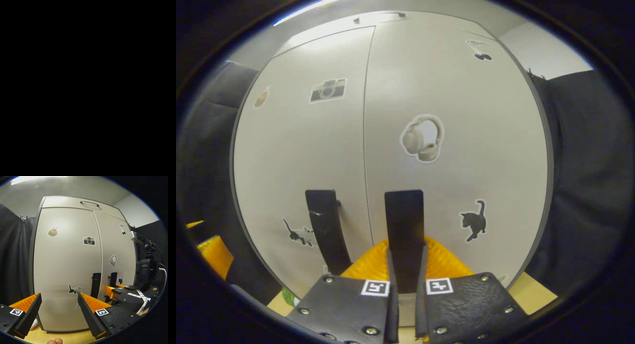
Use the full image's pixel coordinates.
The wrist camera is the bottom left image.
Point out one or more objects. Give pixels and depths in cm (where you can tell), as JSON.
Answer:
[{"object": "wooden floor", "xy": [60, 337]}, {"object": "pale double-door shoe cabinet", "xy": [62, 269], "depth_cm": 23.7}, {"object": "bar handle", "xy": [91, 202]}, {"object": "green-and-white shoe", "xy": [33, 324]}]

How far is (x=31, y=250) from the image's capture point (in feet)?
0.659

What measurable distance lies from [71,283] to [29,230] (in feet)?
3.075

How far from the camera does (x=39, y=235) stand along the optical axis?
0.710 ft

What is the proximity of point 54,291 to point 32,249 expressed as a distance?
0.186 meters

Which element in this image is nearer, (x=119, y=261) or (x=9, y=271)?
(x=119, y=261)

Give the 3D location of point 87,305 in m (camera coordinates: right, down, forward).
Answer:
(0.012, 0.082, 0.100)

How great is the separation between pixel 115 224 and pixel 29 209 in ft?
4.592

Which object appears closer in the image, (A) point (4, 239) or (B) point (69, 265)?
(B) point (69, 265)

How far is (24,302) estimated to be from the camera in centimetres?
7.4

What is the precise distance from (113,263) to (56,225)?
280 mm

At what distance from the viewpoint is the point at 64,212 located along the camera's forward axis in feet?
0.835

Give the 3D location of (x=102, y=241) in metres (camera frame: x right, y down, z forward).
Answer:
(0.080, -0.086, 0.293)

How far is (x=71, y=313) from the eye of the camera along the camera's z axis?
0.785ft

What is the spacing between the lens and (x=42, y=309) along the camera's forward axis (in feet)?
0.660

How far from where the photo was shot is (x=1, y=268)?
342 mm

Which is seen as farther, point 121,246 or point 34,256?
point 121,246

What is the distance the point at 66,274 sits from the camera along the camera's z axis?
240 mm
